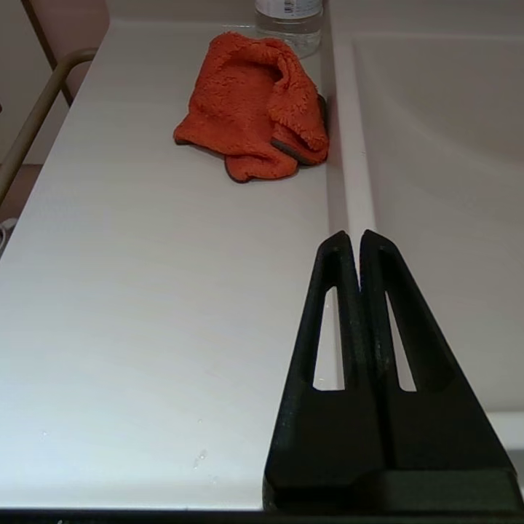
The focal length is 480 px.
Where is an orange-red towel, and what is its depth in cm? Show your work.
Pixel: (252, 121)
Opposite edges: (235, 180), (289, 48)
Size in pixels = √((289 - 235)² + (180 - 48)²) = 143 px
True size ≈ 10.6 cm
Distance from the camera = focal length · true size / size in pixels = 480 · 10.6 / 143 = 35.6 cm
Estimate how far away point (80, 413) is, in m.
0.251
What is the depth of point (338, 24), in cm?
41.4
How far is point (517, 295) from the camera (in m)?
0.370
